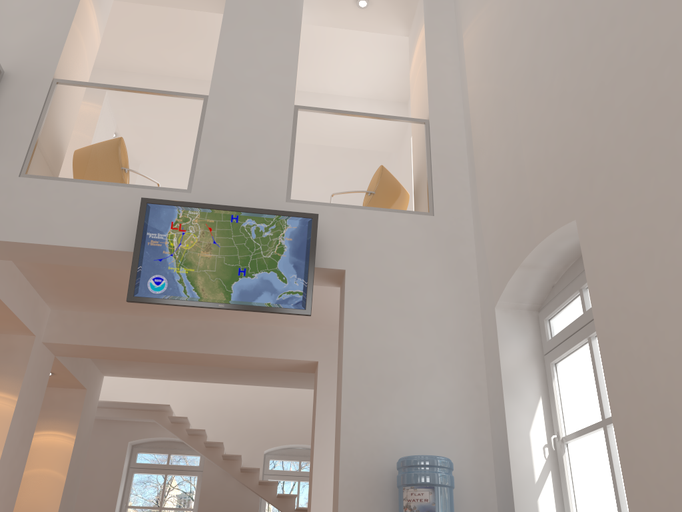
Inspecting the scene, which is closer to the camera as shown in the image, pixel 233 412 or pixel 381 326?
pixel 381 326

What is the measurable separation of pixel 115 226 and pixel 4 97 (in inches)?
66.7

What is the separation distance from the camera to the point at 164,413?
31.7 ft

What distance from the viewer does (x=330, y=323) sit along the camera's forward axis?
7.00 metres

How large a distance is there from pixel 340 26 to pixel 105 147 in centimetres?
338

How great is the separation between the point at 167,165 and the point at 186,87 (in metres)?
3.73

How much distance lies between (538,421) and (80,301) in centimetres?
501

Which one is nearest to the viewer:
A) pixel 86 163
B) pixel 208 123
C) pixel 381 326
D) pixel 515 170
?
pixel 515 170

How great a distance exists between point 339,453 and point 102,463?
716cm

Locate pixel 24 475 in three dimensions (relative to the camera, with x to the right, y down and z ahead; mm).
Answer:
(-4219, 2914, 7868)

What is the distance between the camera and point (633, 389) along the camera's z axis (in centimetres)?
269

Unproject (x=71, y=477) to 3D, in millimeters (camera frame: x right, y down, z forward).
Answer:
(-3708, 3039, 8130)

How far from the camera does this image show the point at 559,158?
3.63 m

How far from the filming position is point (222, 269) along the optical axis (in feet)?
15.0

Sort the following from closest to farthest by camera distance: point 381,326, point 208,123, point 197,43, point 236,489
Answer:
point 381,326, point 208,123, point 197,43, point 236,489

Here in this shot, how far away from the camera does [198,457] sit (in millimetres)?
12008

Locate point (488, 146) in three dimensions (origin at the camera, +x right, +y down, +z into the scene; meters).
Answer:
(1.24, -0.92, 4.98)

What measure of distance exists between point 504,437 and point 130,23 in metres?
6.77

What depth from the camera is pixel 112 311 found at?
6.86 metres

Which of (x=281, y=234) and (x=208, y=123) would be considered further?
(x=208, y=123)

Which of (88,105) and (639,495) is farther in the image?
(88,105)

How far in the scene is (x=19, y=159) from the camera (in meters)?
4.94

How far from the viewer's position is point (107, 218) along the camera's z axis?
4790 mm
